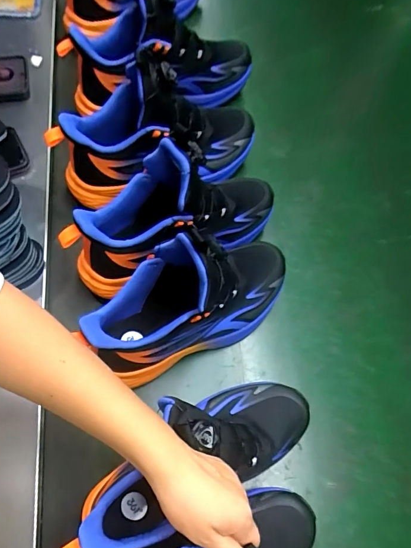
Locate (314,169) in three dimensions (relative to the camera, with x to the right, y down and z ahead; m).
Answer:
(0.153, -0.138, 0.684)

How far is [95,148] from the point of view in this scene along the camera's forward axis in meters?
0.515

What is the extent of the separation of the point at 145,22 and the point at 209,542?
1.984 feet

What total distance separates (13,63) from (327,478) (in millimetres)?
749

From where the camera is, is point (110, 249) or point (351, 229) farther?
point (351, 229)

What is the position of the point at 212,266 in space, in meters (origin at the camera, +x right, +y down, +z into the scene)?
(0.002, 0.002, 0.387)

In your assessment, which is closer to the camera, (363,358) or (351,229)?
(363,358)

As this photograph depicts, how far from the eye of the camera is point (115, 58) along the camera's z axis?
1.947ft

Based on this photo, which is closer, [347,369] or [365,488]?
[365,488]

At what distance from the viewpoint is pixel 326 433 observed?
1.523 feet

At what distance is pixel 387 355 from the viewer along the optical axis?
53.2cm

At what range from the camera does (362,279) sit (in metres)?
0.578

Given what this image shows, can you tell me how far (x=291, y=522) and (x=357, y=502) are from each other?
4.64 inches

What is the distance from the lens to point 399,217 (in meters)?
0.648

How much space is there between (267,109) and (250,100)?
4.1cm

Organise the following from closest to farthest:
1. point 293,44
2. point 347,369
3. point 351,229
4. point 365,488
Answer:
point 365,488
point 347,369
point 351,229
point 293,44

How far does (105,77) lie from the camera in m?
0.605

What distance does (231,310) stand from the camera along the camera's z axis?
455 millimetres

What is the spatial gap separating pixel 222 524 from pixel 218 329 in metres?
0.230

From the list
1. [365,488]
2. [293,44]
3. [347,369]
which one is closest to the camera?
[365,488]

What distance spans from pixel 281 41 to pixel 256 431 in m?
0.813

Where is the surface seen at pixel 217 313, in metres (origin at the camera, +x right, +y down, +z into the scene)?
(0.009, 0.051, 0.437)

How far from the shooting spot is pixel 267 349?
504 mm
